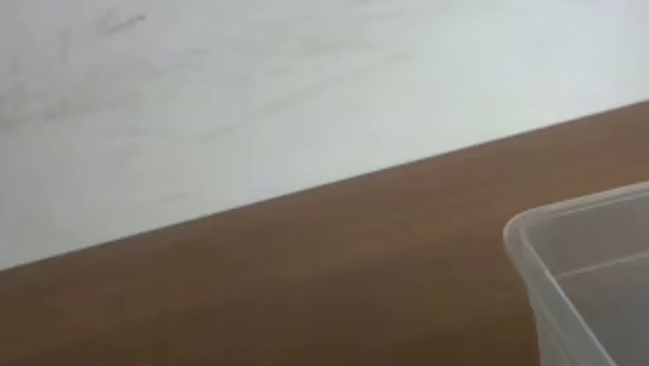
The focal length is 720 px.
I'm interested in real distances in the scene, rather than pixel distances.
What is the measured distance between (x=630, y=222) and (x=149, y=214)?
0.428 meters

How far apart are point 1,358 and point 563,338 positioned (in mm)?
398

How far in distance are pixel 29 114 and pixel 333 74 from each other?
244 mm

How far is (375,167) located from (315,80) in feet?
0.309

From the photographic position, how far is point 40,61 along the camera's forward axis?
1.883ft

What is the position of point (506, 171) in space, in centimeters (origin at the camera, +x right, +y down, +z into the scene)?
(14.8, -0.8, 58.3)

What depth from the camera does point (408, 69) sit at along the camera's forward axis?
618mm

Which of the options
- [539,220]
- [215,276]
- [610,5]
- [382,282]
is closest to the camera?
[539,220]

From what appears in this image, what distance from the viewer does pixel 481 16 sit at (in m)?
0.611

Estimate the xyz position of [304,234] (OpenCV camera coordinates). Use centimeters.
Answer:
(-1.5, 4.0, 55.9)

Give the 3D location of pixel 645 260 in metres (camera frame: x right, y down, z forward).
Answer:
(0.145, 0.035, 0.317)

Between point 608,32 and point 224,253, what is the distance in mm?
379

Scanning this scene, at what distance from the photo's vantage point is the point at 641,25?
2.073ft

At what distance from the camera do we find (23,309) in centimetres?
54.8

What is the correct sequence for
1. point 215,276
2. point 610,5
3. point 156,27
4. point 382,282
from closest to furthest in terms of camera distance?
point 382,282
point 215,276
point 156,27
point 610,5

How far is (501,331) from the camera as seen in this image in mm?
394

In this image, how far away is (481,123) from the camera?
64.4 centimetres

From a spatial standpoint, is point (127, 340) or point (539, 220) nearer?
point (539, 220)

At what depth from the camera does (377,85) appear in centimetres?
61.8

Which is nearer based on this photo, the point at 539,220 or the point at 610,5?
the point at 539,220

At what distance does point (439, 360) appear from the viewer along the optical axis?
38.3 centimetres

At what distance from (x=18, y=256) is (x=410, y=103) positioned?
363 millimetres

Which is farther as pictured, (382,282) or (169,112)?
(169,112)
